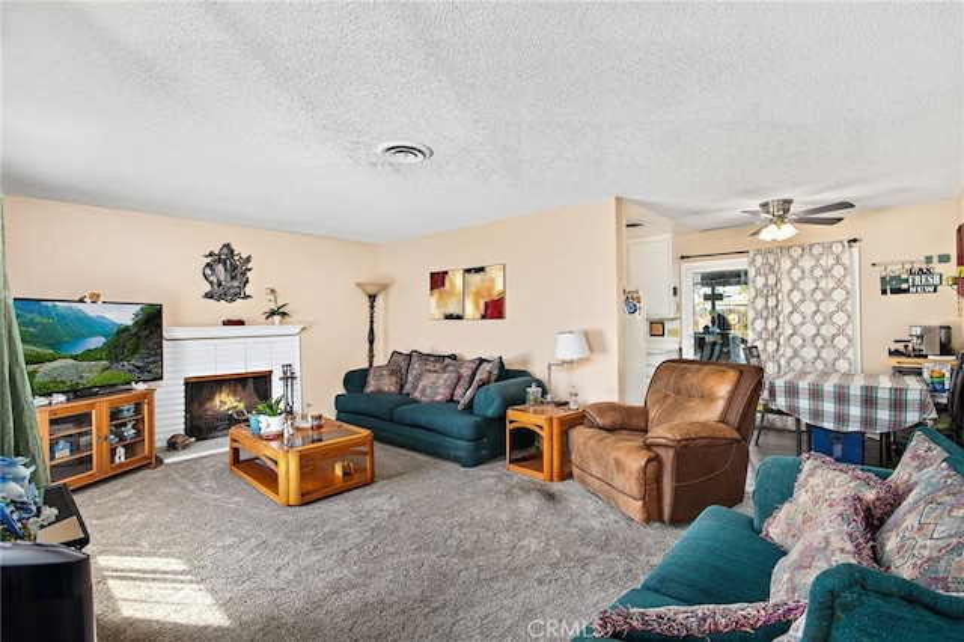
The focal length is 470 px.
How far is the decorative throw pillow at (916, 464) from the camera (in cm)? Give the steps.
Endpoints: (940, 446), (894, 492)
Actual size ≈ 18.6 cm
Size in pixels = sqrt((940 - 894)^2 + (492 - 446)^2) = 65 px
Distance = focal length * actual size / size in pixels = 470 * 18.6 / 65 = 134.5 cm
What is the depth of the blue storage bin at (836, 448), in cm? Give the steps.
Endpoints: (809, 442), (865, 449)
Actual size ≈ 42.1 cm
Size in pixels = sqrt((865 - 809)^2 + (449 - 442)^2) = 56 px
Distance = focal length * actual size / size in pixels = 470 * 42.1 / 56 = 353.3 cm
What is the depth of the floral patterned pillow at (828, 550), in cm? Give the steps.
Endpoints: (768, 591), (874, 542)
Actual size ≈ 28.8 cm
Size in pixels = sqrt((874 - 768)^2 + (591 - 542)^2) = 117 px
Distance = focal length * actual size / size in pixels = 470 * 28.8 / 117 = 115.7 cm
